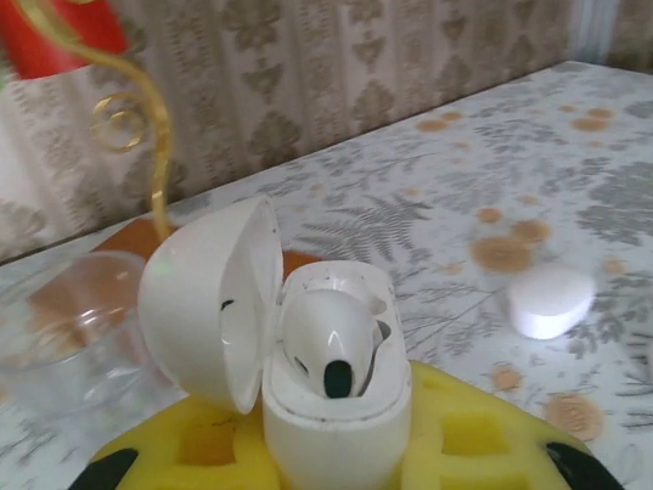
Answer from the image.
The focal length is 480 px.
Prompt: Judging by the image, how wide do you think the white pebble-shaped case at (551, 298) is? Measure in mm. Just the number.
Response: 55

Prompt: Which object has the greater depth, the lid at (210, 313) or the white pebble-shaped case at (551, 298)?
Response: white pebble-shaped case

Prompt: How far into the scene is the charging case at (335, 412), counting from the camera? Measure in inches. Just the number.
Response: 2.2

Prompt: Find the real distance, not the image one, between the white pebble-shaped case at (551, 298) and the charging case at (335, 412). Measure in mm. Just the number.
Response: 270

